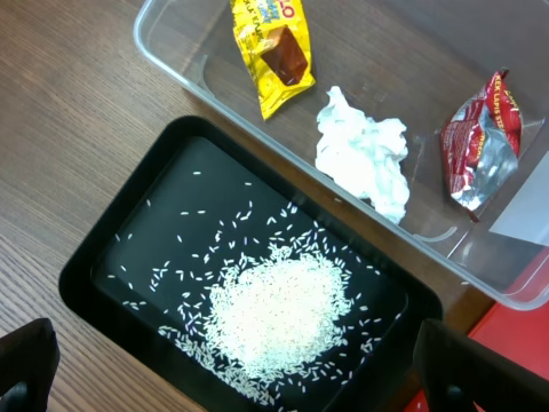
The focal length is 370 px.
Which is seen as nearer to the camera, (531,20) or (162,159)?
(162,159)

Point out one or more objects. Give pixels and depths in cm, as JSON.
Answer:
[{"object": "yellow wrapper", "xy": [273, 47], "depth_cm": 28.3}, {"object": "white tissue", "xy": [365, 150], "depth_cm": 30.2}, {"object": "red wrapper", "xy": [479, 142], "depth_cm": 29.4}]

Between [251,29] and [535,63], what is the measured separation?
25.7cm

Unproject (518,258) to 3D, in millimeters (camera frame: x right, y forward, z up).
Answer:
(177, 286, -38)

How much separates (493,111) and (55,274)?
0.388 m

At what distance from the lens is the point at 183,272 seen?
328 millimetres

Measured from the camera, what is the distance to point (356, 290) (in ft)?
1.113

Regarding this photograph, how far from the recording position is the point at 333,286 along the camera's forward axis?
1.107ft

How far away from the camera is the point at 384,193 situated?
30.0 centimetres

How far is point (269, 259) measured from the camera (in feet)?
1.089

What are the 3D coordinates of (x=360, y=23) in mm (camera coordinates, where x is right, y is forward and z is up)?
(75, 334, 161)

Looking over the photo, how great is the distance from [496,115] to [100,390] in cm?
40.7

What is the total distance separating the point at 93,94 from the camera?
31.8 centimetres

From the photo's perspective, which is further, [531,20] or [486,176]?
[531,20]

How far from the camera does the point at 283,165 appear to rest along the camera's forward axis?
33.0 cm

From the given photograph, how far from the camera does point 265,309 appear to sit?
33.4 centimetres

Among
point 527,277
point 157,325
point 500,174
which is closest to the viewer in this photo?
point 527,277

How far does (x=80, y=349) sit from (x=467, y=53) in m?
0.438
